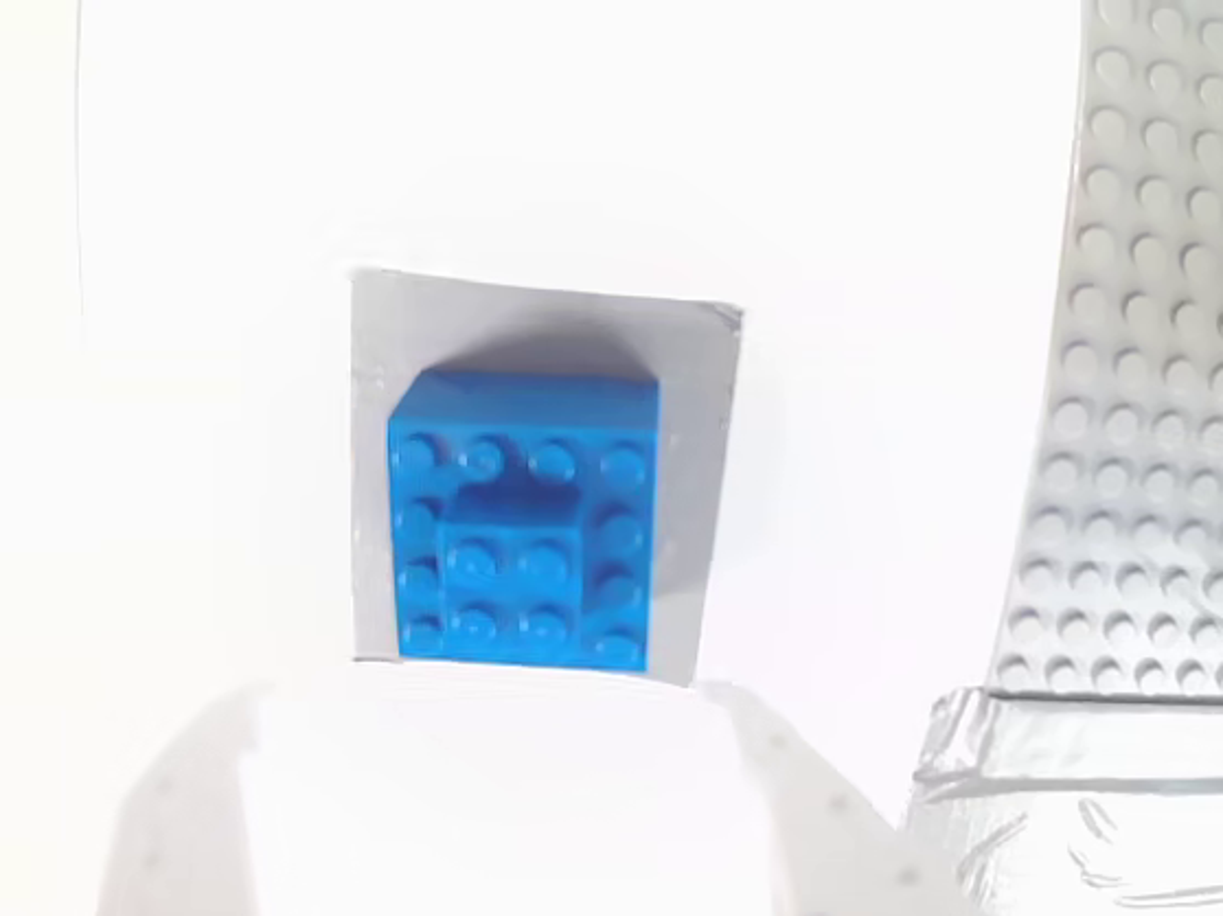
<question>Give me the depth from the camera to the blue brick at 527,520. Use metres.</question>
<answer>Maybe 0.14 m.</answer>
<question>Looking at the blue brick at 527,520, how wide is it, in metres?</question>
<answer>It measures about 0.03 m.</answer>
